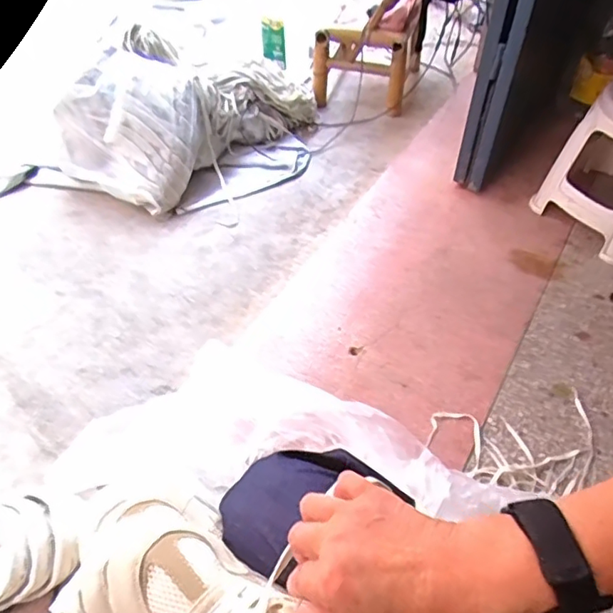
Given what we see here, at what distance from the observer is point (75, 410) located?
3.420 feet

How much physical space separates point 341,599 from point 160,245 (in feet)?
3.895

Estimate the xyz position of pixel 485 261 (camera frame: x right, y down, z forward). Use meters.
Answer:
(0.433, -0.108, 1.329)

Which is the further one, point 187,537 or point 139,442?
point 139,442

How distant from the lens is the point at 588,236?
53.72 inches

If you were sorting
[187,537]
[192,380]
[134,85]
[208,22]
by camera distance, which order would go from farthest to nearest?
[208,22] → [134,85] → [192,380] → [187,537]

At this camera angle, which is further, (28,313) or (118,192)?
(118,192)

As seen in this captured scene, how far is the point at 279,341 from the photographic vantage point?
1138mm

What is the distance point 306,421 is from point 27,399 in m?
0.557

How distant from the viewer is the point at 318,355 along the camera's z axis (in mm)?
1115

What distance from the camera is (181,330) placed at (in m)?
1.181

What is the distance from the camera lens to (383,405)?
1.021 meters

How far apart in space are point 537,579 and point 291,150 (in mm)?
1526

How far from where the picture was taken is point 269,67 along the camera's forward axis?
1.641 m

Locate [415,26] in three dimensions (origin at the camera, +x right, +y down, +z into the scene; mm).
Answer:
(354, -908, 1781)

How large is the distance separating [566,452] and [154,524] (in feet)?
2.607

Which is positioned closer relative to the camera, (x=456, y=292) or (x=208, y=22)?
(x=456, y=292)

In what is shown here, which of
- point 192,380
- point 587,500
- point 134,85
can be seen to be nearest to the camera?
point 587,500

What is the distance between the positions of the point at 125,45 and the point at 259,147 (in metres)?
0.440

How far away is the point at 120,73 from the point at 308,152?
1.848ft

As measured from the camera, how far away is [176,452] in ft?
2.884

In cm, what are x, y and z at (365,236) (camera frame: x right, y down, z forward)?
(14.8, -17.6, 138.3)

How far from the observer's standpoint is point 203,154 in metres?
1.530
